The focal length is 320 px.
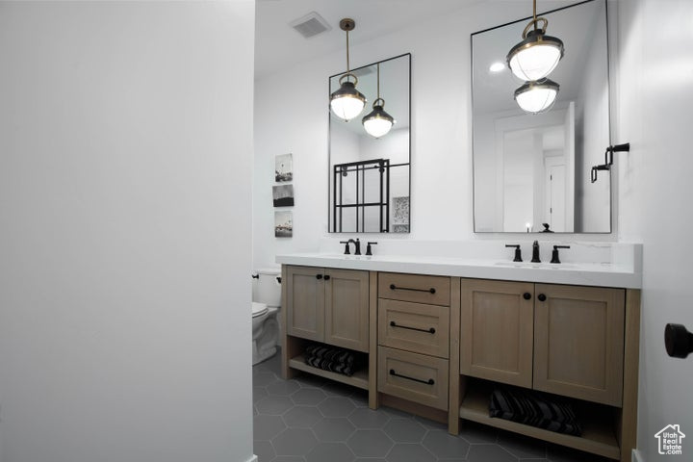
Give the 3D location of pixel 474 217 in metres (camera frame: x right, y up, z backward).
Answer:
(0.91, 0.10, -2.25)

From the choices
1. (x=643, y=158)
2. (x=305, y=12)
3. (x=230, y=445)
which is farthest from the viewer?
(x=305, y=12)

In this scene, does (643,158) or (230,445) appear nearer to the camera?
(230,445)

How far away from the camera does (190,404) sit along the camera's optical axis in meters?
1.03

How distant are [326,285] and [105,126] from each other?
161 cm

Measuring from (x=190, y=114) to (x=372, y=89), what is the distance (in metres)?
1.97

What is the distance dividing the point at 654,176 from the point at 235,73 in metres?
1.66

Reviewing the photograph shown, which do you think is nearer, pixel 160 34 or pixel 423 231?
pixel 160 34

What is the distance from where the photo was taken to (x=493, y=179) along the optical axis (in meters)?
2.19

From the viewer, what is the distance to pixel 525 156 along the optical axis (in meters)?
2.11

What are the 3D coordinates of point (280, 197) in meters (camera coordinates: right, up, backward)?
(-0.66, 0.33, -3.18)

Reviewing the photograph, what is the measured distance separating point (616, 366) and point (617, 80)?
1554mm

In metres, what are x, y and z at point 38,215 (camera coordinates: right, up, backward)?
(-0.69, 0.04, -0.70)

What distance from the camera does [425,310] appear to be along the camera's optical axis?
5.98ft

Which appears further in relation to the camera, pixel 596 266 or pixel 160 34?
pixel 596 266

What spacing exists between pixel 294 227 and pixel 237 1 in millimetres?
2108

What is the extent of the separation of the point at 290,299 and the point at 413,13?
235 cm

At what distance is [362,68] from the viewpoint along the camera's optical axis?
270 centimetres

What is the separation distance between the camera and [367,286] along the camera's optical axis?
6.65 ft

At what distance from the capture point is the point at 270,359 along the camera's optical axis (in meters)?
2.84

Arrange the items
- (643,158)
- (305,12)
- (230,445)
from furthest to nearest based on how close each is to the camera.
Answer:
(305,12)
(643,158)
(230,445)

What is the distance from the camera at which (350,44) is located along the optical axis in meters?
2.76

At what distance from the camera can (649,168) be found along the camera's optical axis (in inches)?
50.9
